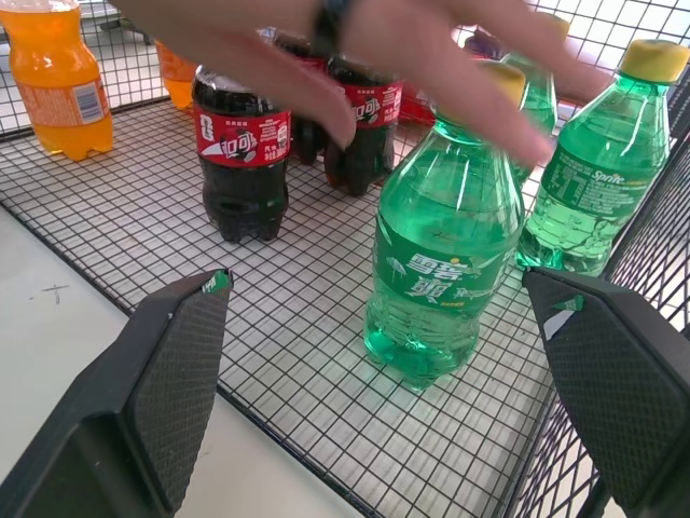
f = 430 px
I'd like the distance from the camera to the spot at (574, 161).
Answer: 26.0 cm
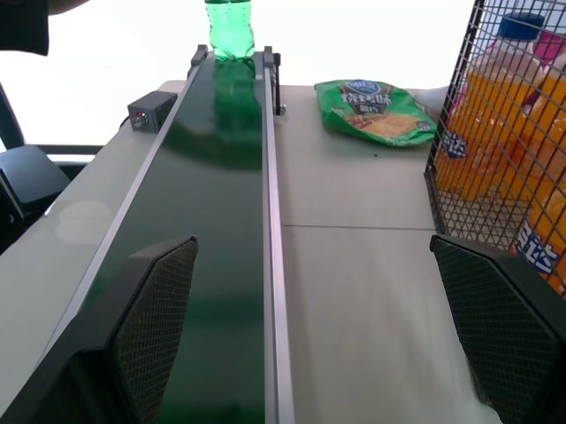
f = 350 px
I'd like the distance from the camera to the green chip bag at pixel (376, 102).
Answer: 49.8 cm
